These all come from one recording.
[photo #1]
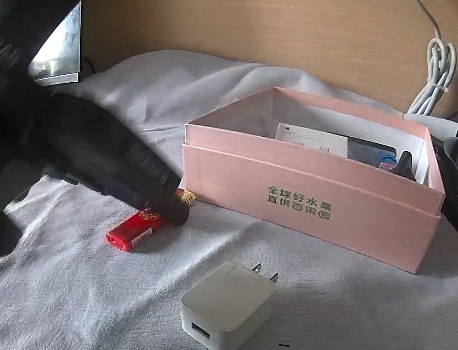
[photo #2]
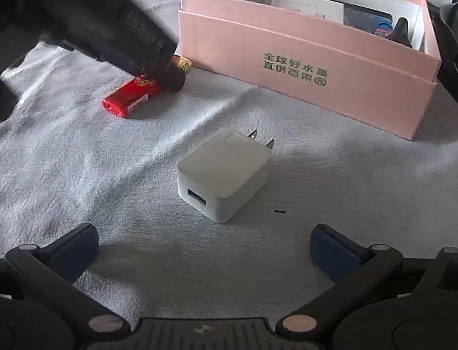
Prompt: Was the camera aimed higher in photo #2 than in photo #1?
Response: No.

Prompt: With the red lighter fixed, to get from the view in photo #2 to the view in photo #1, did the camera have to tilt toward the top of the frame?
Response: Yes.

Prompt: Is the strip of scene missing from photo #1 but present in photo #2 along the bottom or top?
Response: Bottom.

